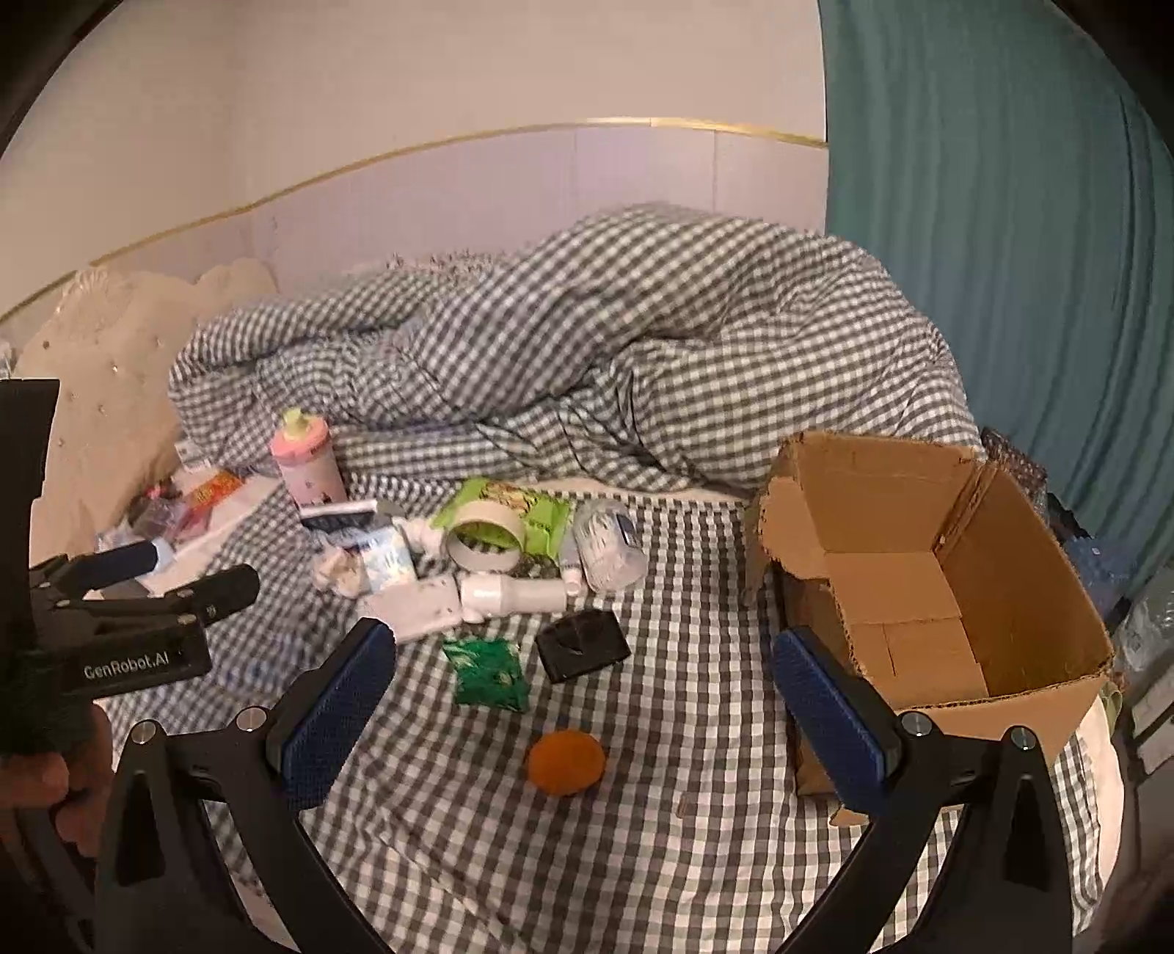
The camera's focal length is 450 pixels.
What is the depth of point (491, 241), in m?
1.228
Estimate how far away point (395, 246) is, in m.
1.260
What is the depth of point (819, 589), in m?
0.247
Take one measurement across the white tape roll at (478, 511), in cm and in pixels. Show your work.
Actual span ≈ 8.5 cm
Edge pixels: (448, 529), (523, 544)
Span in the image = √((523 − 448)² + (544 − 529)²) = 76 px
